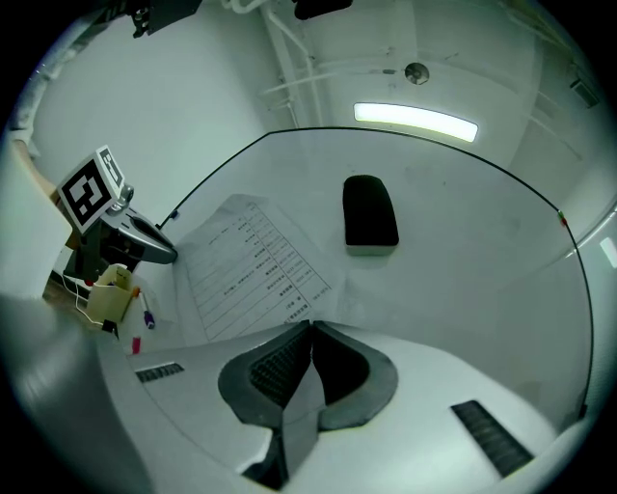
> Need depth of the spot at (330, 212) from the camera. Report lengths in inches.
6.7
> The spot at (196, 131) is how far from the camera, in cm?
87.8
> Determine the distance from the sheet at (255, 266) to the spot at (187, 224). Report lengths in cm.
21.4
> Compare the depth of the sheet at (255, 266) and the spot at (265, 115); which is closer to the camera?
sheet at (255, 266)
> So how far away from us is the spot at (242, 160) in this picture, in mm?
328
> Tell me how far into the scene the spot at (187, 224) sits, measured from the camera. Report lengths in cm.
23.7
